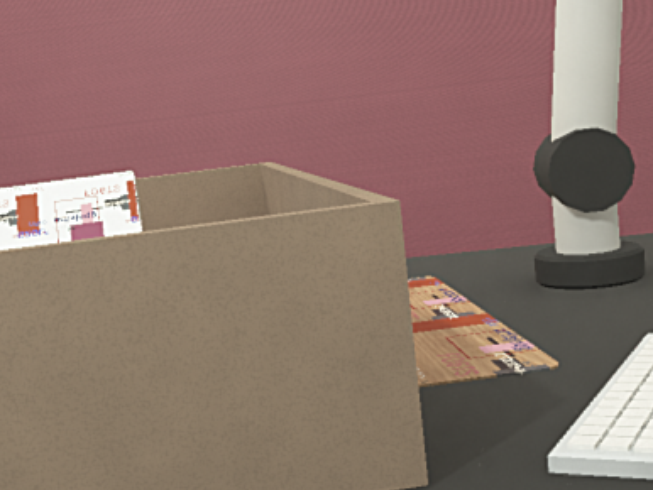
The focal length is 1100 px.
Need depth of point 601,210 from the camera. Answer: Depth: 119.0 centimeters.
Depth reading at point 356,489? Answer: Roughly 64.5 centimeters.
Camera-to-point 126,423 range? Answer: Close to 61.7 centimeters.
Is point 219,399 nearer the camera than point 526,259 is? Answer: Yes
Is the camera closer to point 577,259 than to point 7,235? Answer: No
